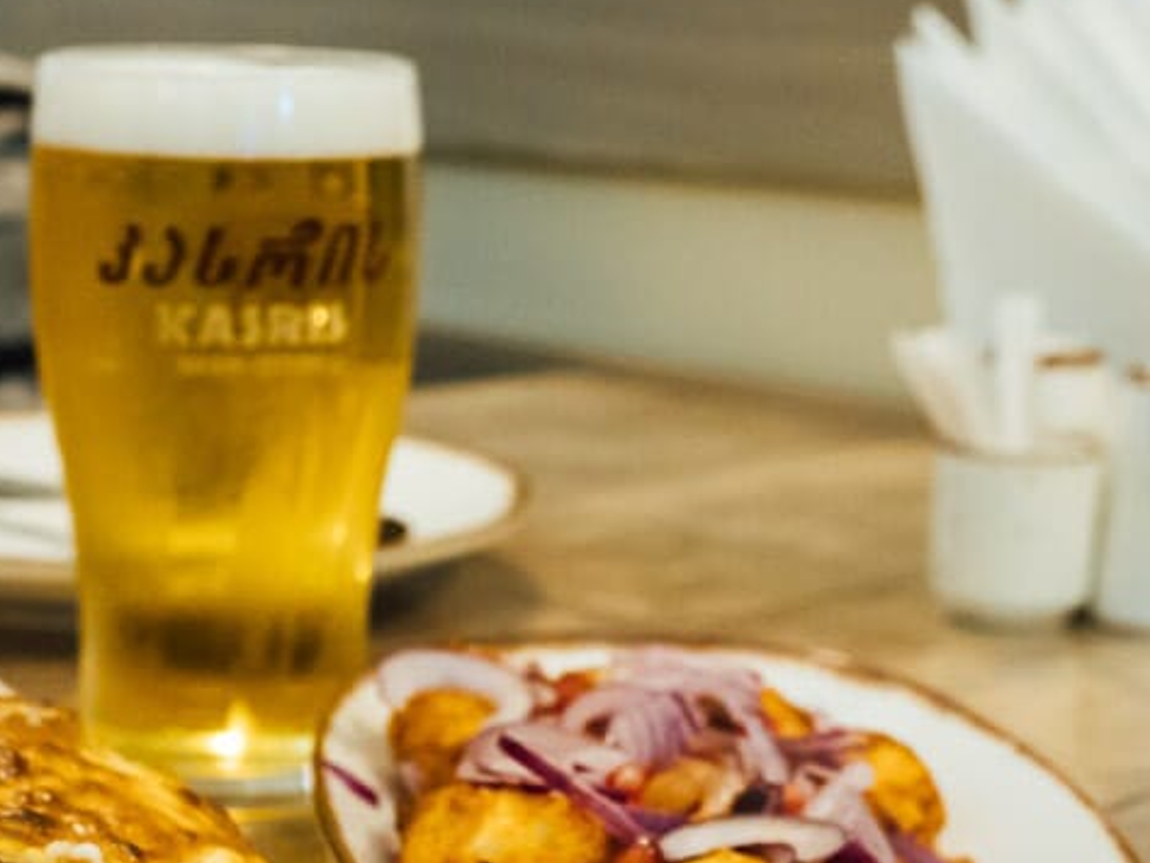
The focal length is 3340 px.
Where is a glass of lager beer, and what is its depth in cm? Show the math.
Pixel: (220, 382)
Opposite edges: (220, 791), (227, 47)
Apparent size = √((227 − 220)² + (791 − 47)²) = 744 px
Actual size ≈ 15.2 cm
Depth = focal length × actual size / apparent size = 3340 × 15.2 / 744 = 68.2 cm
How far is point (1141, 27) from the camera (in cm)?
93.8
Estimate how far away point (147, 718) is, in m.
0.705
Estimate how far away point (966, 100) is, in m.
0.973
